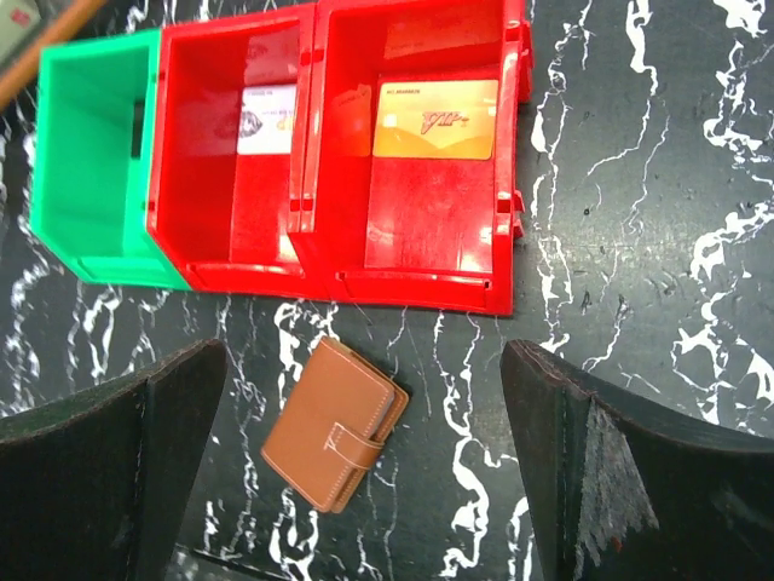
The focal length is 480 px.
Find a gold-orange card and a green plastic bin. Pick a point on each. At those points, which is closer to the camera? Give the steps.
Gold-orange card: at (437, 120), depth: about 33.0 cm
Green plastic bin: at (94, 84), depth: about 38.6 cm
Comparison: 33.0 < 38.6
Closer to the camera: gold-orange card
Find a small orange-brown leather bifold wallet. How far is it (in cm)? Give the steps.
Position in the image: (342, 410)
Edge pixels: (297, 491), (367, 364)
Size in the image = sqrt((367 - 297)^2 + (491 - 364)^2) = 145 px
Real size: about 10.6 cm
Depth = focal length * real size / size in the image = 480 * 10.6 / 145 = 35.1 cm
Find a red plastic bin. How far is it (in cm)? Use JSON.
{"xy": [219, 205], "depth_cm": 37.3}
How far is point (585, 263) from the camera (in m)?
0.299
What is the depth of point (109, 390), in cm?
9.8
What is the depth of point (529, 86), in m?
0.296
